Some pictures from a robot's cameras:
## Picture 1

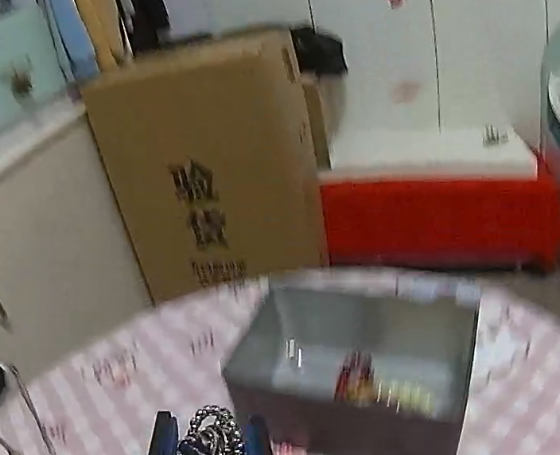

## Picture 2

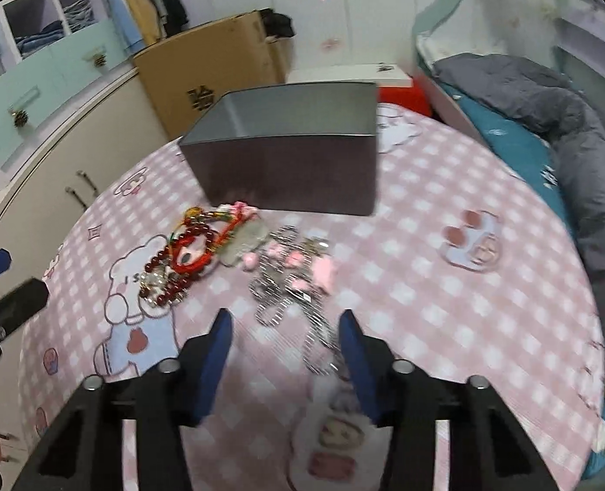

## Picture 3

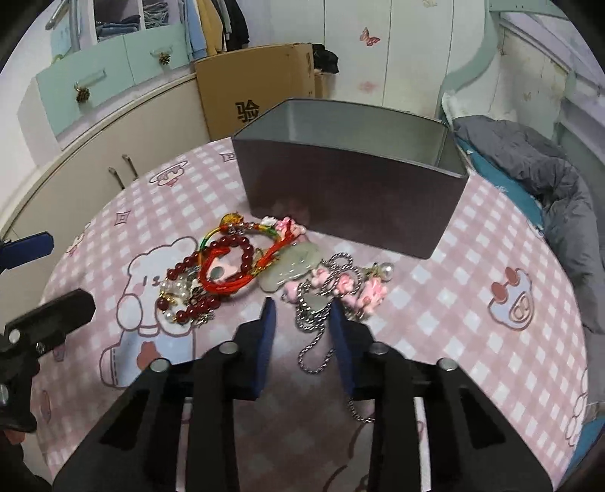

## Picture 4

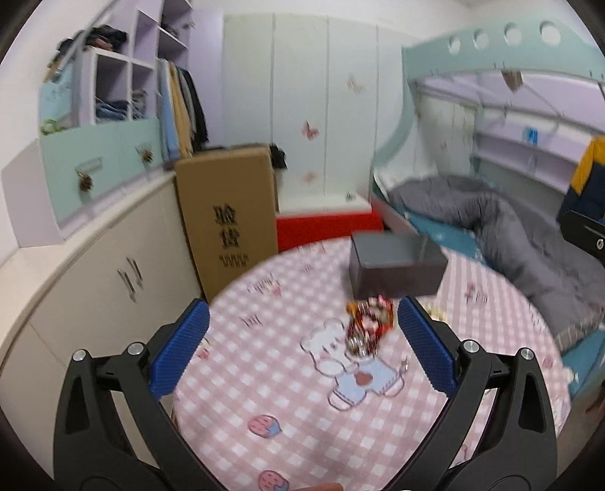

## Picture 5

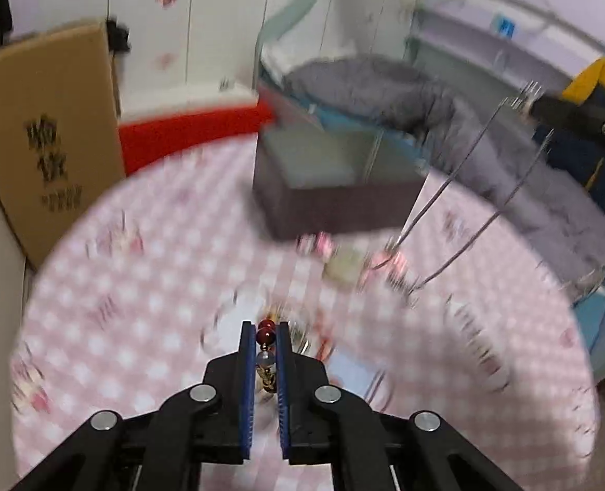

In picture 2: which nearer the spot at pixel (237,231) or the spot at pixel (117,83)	spot at pixel (237,231)
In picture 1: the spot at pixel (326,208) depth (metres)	1.46
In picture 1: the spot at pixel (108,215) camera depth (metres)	1.15
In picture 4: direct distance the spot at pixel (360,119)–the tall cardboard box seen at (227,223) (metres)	1.23
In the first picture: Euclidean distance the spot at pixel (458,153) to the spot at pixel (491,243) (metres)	0.28
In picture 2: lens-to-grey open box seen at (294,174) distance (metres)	0.18
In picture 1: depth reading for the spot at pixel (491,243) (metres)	1.41
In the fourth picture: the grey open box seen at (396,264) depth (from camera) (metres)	0.30
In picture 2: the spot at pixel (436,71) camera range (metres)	0.98
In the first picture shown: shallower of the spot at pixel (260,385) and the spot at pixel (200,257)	spot at pixel (260,385)
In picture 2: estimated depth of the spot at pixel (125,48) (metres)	0.70
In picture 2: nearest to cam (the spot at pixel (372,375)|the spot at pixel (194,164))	spot at pixel (372,375)
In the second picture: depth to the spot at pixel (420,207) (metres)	0.19
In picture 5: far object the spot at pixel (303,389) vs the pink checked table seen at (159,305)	pink checked table seen at (159,305)
